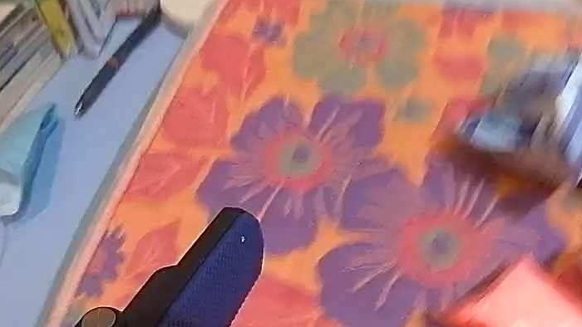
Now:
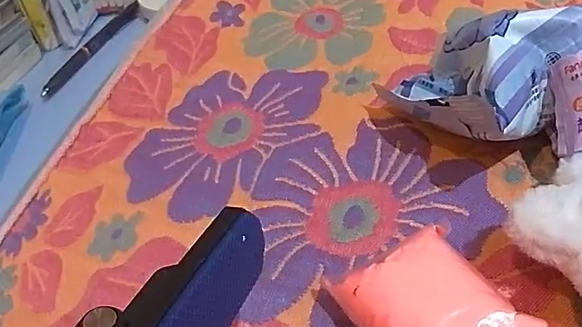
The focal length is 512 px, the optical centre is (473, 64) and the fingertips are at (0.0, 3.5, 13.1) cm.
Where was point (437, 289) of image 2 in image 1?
[542, 317]
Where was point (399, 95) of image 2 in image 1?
[464, 132]
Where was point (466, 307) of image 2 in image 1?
out of view
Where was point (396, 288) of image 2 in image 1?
[511, 319]
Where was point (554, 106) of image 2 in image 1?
out of view
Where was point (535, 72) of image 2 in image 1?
out of view
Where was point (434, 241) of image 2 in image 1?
[528, 271]
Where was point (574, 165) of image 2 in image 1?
out of view
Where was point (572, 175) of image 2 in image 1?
out of view
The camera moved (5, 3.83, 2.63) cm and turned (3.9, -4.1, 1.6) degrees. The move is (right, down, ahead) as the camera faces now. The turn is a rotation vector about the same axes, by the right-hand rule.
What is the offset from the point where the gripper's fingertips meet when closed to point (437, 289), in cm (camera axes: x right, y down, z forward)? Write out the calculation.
In image 1: (542, 317)
Lens distortion: noticeable, but triangulation still works here
Corrected for the turn = (542, 317) rotated by (-3.9, 4.1, -1.6) degrees = (591, 363)
Shift in x = 591 - 437 = 154 px
Pixels from centre = 591 - 473 = 118 px
Depth = (focal length * move right - pixels from centre * move ahead) / shift = (512 * 5 - 118 * 2.63) / 154 = (2560 - 310.34) / 154 = 2249.66 / 154 = 14.6 cm
Right of the camera ≈ -1.1 cm
Down from the camera ≈ 6.9 cm
From the fingertips = (right, down, depth) - fingertips = (-1.1, 6.9, 14.6) - (0.0, 3.5, 13.1) = (-1.1, 3.4, 1.5) cm
Would closing now pinch that exact spot? no
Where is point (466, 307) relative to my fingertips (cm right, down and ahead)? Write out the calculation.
In image 1: out of view, so can't triangulate
Depth by eye ≈ 13.6 cm
Right of the camera ≈ -0.2 cm
Down from the camera ≈ 7.0 cm
From the fingertips = (right, down, depth) - fingertips = (-0.2, 7.0, 13.6) - (0.0, 3.5, 13.1) = (-0.2, 3.5, 0.5) cm
Would closing now pinch that exact spot? no
